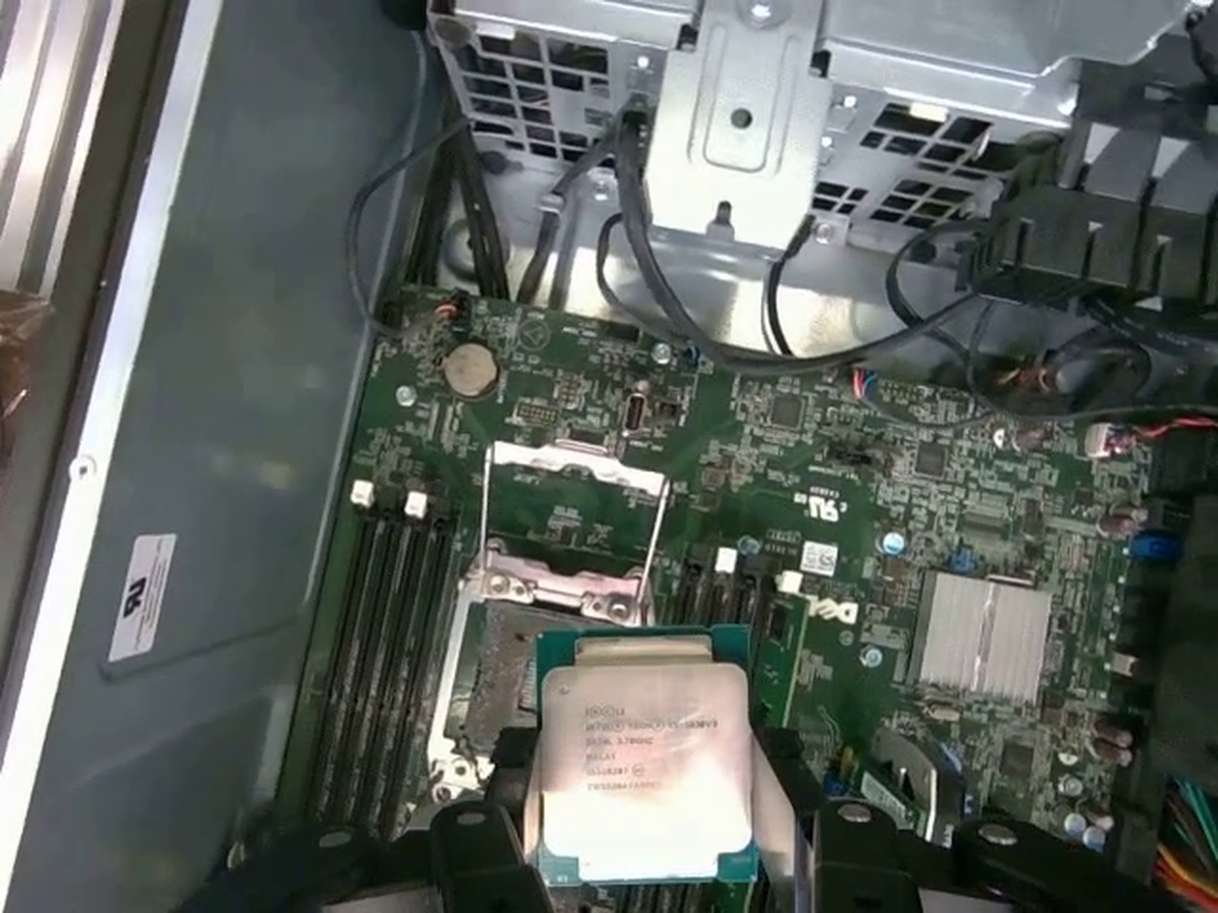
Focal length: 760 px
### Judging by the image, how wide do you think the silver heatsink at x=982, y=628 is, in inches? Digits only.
1.8

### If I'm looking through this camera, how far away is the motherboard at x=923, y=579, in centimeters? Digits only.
28.7

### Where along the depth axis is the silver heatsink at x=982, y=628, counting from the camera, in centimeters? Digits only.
27.6

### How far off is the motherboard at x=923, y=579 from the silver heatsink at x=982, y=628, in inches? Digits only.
1.0

